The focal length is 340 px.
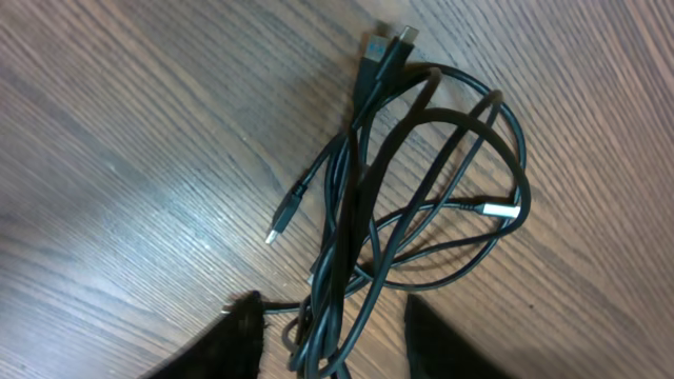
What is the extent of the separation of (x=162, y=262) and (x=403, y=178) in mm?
186

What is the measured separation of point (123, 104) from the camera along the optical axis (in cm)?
20.7

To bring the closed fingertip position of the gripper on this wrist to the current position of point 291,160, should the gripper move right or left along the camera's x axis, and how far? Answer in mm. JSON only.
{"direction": "left", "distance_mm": 30}

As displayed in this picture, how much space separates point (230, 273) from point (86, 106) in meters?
0.14

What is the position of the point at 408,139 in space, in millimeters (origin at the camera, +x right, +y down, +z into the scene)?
(45, -32, 220)

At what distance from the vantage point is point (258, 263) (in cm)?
25.5

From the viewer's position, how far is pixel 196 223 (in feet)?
0.79

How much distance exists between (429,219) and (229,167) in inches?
5.54

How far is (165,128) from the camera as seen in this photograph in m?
0.21

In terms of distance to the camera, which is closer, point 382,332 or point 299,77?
point 299,77

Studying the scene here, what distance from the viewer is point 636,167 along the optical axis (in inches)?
9.10

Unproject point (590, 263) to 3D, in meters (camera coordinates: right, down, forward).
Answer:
(0.195, 0.057, 0.262)

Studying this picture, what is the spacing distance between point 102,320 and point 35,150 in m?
0.14

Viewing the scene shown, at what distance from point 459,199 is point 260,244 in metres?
0.14

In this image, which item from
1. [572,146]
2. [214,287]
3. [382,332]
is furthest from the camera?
[382,332]

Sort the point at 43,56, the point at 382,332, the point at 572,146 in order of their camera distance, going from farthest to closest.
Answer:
the point at 382,332, the point at 572,146, the point at 43,56

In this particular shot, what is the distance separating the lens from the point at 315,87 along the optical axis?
206 mm

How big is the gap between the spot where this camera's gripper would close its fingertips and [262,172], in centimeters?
14.7

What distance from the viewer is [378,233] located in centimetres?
24.5

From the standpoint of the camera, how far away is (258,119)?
213 mm

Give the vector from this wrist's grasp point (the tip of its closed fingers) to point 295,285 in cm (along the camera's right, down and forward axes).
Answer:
(-3.2, 4.0, 16.9)

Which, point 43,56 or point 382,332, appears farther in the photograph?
point 382,332

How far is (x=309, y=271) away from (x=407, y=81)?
0.15 meters

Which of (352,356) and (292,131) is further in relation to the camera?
(352,356)

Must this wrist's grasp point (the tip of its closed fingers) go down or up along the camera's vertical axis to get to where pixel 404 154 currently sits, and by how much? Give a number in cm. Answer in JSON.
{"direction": "up", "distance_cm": 5.7}

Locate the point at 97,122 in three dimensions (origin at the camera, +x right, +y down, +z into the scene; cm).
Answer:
(-15.0, -4.2, 21.1)

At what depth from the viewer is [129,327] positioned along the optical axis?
0.910 ft
